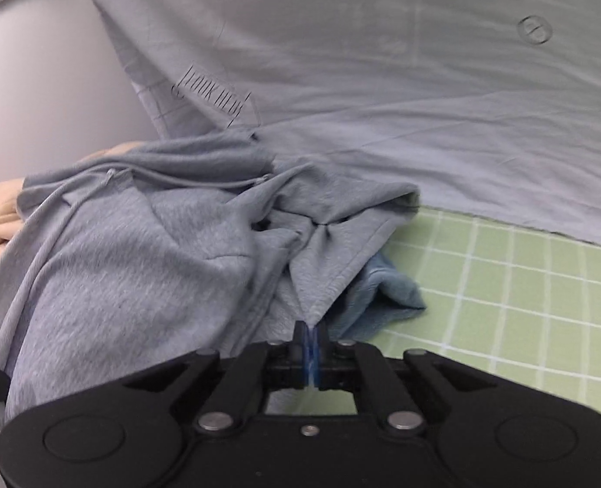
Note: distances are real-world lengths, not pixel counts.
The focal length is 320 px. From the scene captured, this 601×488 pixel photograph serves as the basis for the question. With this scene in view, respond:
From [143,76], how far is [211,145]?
0.35 m

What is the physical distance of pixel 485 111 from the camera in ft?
0.89

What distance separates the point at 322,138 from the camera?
396mm

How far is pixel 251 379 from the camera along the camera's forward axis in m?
0.07

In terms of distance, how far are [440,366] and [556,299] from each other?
0.21 meters

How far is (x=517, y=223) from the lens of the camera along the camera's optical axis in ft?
0.89

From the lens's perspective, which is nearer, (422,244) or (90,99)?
(422,244)

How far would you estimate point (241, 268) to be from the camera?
18.9 cm

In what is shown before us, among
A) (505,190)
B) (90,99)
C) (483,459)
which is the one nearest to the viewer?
(483,459)

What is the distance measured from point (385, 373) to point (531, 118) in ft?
1.02

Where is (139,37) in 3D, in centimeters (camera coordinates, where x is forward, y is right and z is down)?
(39.0, -25.7, -32.5)

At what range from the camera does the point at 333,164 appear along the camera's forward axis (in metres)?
0.40

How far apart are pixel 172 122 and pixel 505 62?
20.34 inches

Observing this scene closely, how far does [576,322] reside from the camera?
0.18 metres

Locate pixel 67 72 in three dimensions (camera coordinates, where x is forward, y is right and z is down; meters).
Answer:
(0.371, -0.382, -0.281)

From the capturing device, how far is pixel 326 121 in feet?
1.26

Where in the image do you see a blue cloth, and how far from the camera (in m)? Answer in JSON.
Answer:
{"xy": [389, 290], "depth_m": 0.219}

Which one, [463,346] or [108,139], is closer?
[463,346]
